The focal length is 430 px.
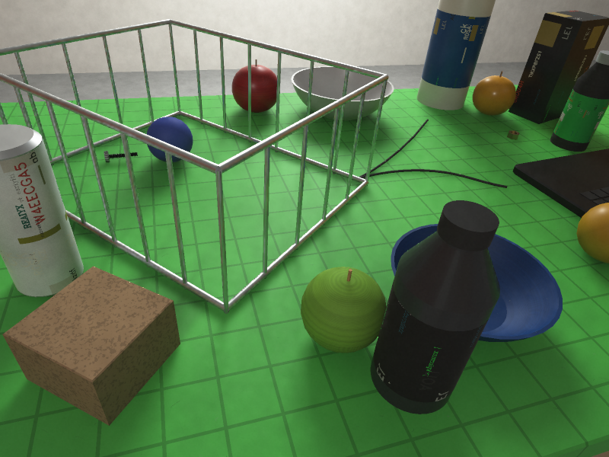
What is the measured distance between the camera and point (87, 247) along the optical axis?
16.19 inches

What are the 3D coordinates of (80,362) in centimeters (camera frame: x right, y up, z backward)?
(-13.4, -8.0, -25.6)

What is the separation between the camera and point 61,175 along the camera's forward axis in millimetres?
510

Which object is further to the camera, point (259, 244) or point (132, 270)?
point (259, 244)

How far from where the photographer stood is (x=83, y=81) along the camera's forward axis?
2.43 meters

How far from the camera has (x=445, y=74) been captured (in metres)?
0.74

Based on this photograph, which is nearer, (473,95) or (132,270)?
(132,270)

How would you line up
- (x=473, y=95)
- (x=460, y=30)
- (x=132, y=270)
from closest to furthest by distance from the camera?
(x=132, y=270) < (x=460, y=30) < (x=473, y=95)

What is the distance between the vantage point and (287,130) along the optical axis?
329mm

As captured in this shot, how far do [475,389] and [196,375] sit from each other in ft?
0.68

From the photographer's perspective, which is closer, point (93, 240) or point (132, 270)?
point (132, 270)

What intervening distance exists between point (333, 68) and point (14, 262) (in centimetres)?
60.6

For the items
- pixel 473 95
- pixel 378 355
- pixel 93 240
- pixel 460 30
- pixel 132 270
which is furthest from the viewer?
pixel 473 95

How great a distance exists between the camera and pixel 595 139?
72.0 cm

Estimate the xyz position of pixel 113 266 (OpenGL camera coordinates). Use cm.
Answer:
(-17.6, -3.5, -39.4)

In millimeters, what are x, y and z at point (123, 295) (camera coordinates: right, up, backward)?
(-127, -47, -301)

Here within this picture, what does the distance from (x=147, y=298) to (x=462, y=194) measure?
1.328ft

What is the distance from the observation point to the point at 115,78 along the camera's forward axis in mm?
2497

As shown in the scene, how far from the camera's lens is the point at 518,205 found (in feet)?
1.74

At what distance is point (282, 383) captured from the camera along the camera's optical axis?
1.017 ft

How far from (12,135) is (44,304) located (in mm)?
121

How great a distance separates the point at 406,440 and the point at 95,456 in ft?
0.65

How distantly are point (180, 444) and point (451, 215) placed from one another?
0.713 feet
